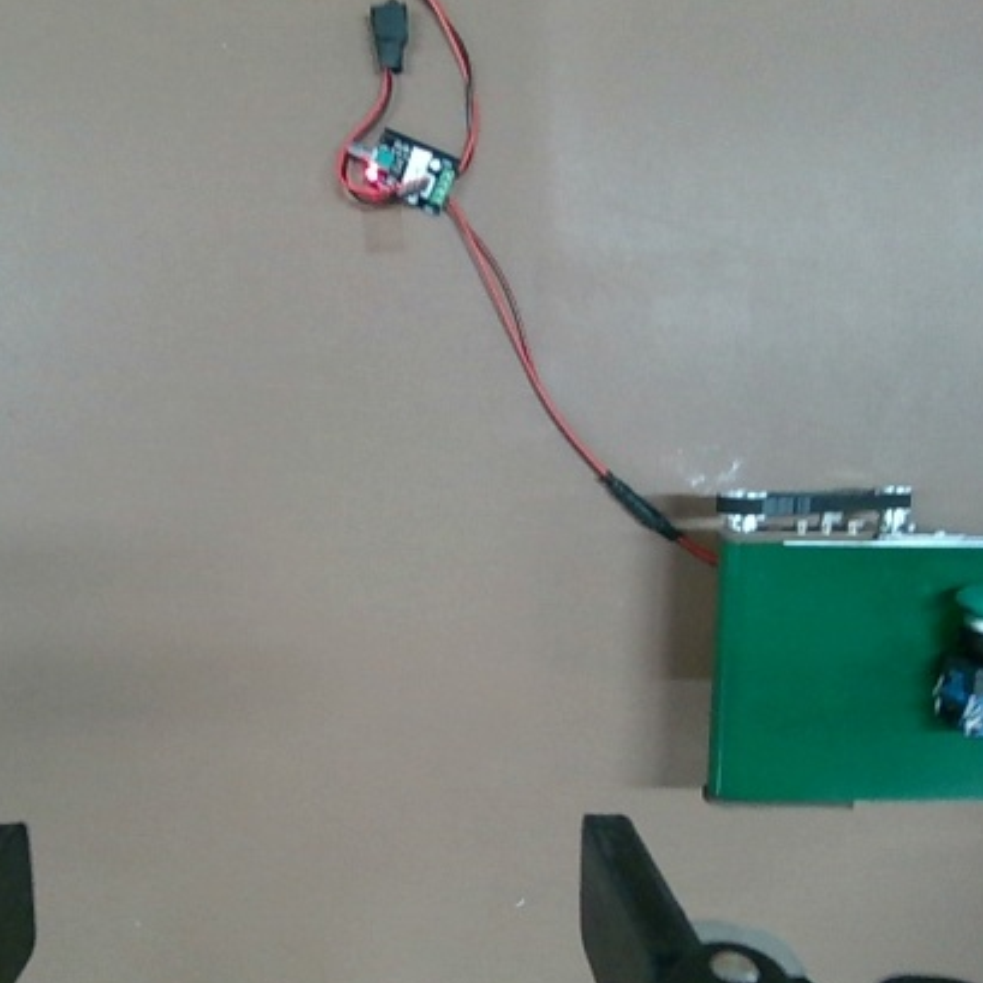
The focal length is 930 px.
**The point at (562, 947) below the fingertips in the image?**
yes

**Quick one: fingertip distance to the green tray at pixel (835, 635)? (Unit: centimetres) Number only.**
43.9

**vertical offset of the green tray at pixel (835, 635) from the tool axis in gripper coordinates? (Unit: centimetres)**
down: 4.9

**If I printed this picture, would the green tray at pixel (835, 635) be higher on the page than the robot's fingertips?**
yes

